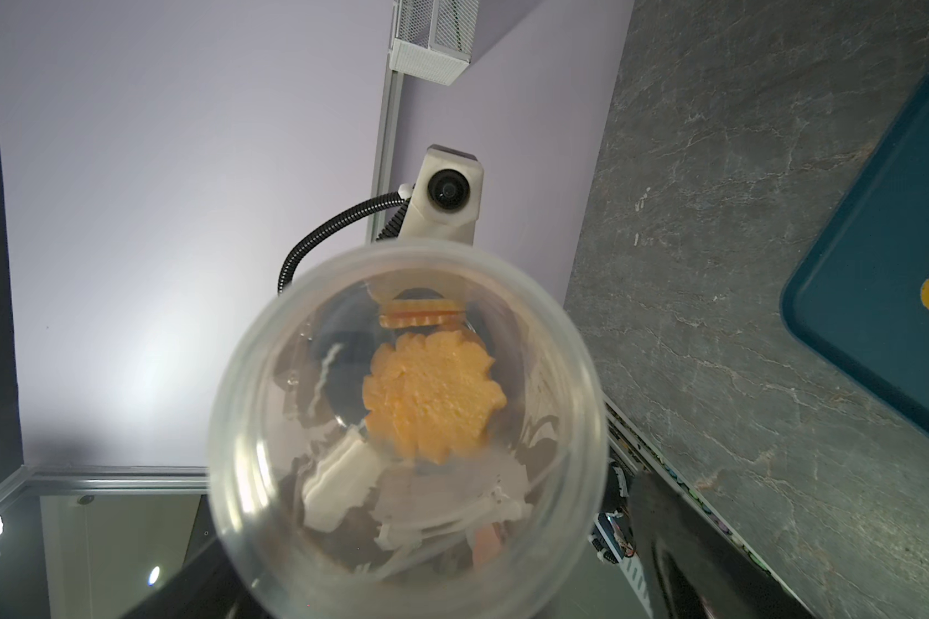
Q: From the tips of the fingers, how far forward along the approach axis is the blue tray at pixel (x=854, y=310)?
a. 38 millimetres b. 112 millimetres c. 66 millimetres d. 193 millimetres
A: d
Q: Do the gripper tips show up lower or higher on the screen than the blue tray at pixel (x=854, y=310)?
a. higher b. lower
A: b
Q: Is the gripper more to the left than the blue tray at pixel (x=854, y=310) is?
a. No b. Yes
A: b
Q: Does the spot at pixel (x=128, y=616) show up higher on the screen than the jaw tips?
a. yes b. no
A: b
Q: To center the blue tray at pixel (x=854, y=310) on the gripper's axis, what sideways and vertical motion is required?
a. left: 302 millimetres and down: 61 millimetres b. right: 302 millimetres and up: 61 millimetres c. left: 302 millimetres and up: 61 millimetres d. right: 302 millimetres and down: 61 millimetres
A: d
